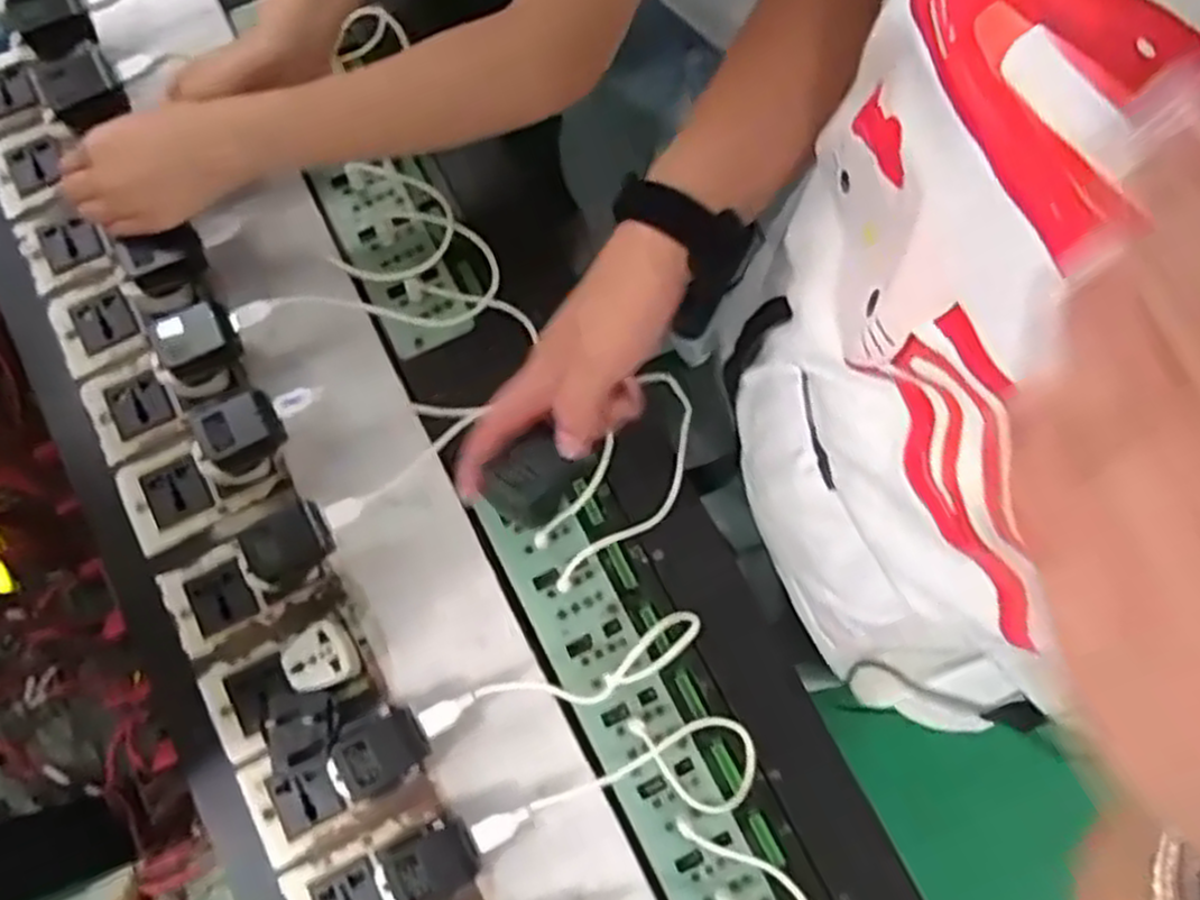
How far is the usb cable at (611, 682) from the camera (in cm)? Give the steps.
Edge pixels: (427, 735), (700, 630)
Real size ≈ 18.2 cm
Size in the image = √((700 - 427)² + (735 - 630)²) = 292 px
Focal length ≈ 860 px
Distance = focal length · real size / size in the image = 860 · 18.2 / 292 = 53.6 cm
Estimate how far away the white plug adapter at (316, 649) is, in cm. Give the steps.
Edge pixels: (285, 677), (357, 644)
Real size ≈ 5.0 cm
Size in the image = √((357 - 285)² + (677 - 644)²) = 79 px
Distance = focal length · real size / size in the image = 860 · 5.0 / 79 = 54.4 cm
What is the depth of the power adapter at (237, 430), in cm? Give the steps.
Edge pixels: (199, 449), (279, 418)
Real size ≈ 5.5 cm
Size in the image = √((279 - 199)² + (449 - 418)²) = 86 px
Distance = focal length · real size / size in the image = 860 · 5.5 / 86 = 55.0 cm
